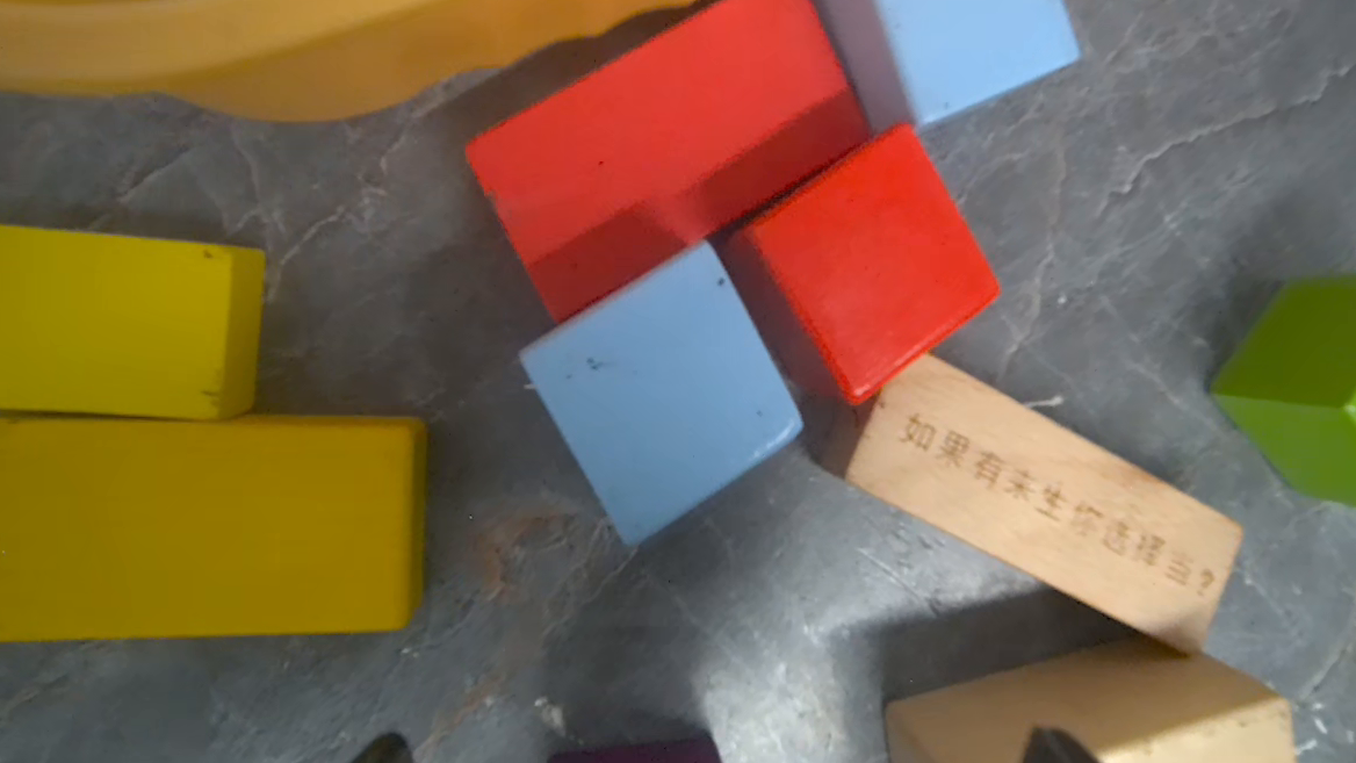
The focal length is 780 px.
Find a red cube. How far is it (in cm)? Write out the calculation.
Pixel: (860, 268)
Opposite edges: (805, 185), (920, 354)
Span in the image = sqrt((920 - 805)^2 + (354 - 185)^2) = 204 px
Actual span ≈ 2.9 cm
Distance from the camera = focal length * actual span / span in the image = 780 * 2.9 / 204 = 11.1 cm
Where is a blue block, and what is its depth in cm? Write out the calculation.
Pixel: (660, 384)
Opposite edges: (611, 297), (722, 488)
Span in the image = sqrt((722 - 611)^2 + (488 - 297)^2) = 221 px
Actual span ≈ 3.0 cm
Distance from the camera = focal length * actual span / span in the image = 780 * 3.0 / 221 = 10.6 cm
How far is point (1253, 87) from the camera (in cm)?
16.0
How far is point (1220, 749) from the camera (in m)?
0.124
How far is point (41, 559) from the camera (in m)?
0.108
